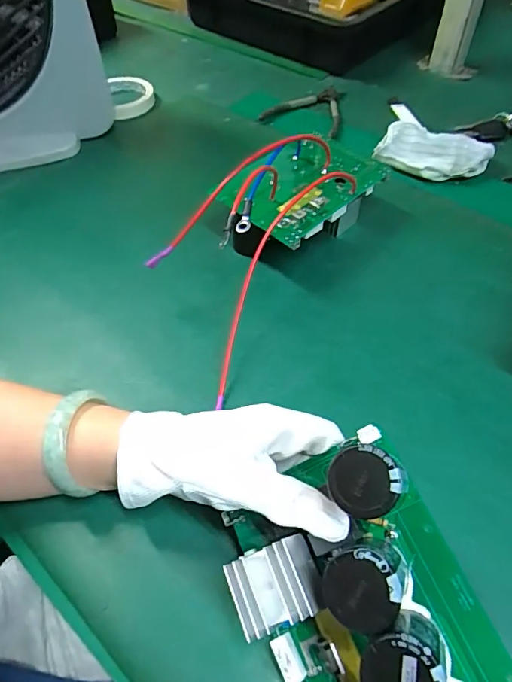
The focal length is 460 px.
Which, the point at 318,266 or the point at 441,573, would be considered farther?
the point at 318,266

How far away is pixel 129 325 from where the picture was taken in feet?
1.414

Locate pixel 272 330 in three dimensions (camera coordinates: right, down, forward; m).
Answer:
(0.015, -0.009, 0.413)

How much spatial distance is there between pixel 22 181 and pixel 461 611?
0.608m

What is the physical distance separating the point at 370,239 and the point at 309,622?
362mm

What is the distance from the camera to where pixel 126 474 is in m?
0.274

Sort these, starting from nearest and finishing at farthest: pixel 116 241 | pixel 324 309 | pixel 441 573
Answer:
pixel 441 573 → pixel 324 309 → pixel 116 241

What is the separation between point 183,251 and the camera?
1.547 ft

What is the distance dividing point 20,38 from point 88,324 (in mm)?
341

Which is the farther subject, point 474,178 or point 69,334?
point 474,178

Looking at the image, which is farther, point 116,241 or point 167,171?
point 167,171

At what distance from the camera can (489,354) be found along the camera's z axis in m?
0.395

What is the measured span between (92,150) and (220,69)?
262 mm

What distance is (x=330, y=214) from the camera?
430 mm

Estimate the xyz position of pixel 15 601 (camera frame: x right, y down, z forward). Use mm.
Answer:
(-196, 212, 372)

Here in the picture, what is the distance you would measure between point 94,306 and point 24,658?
0.293 metres

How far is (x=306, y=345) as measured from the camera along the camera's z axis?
40.2 cm

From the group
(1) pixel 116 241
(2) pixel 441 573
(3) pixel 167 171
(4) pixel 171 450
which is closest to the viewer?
(2) pixel 441 573

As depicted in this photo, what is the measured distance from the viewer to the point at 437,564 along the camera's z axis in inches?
9.51

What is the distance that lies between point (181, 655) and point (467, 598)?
0.532 ft

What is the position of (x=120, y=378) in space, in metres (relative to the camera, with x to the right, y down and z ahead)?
(-0.116, 0.032, 0.393)

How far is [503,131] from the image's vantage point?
23.68 inches

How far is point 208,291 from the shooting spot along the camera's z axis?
0.447 metres
